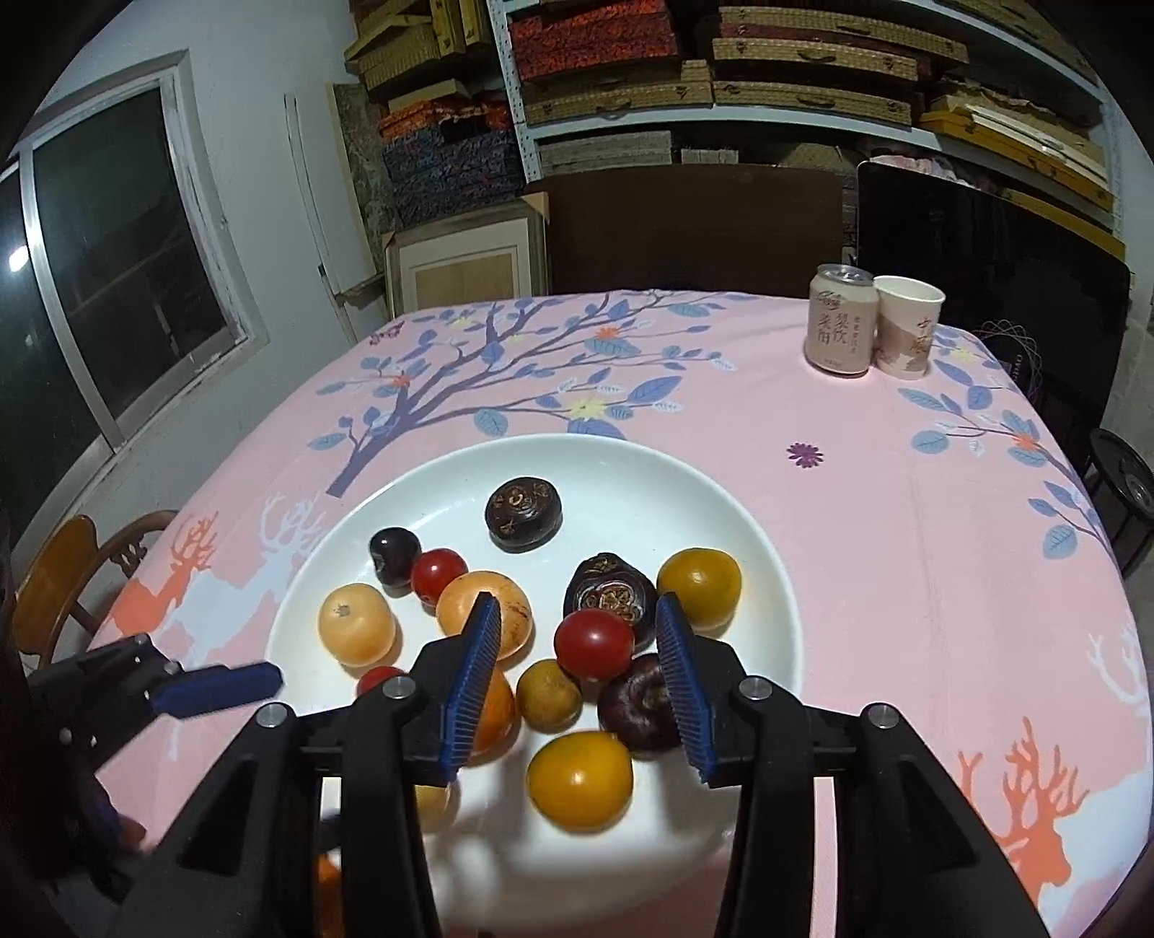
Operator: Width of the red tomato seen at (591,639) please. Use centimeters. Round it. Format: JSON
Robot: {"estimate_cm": 3}
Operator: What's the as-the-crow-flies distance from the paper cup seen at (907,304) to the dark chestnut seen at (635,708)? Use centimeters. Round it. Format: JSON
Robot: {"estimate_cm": 37}
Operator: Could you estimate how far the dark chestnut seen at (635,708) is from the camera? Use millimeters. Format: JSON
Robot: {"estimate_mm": 153}
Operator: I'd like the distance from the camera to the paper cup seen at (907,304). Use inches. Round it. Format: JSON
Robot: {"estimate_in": 11}
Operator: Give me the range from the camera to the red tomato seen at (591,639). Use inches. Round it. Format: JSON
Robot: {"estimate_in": 6}
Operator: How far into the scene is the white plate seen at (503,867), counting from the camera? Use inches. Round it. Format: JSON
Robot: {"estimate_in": 5}
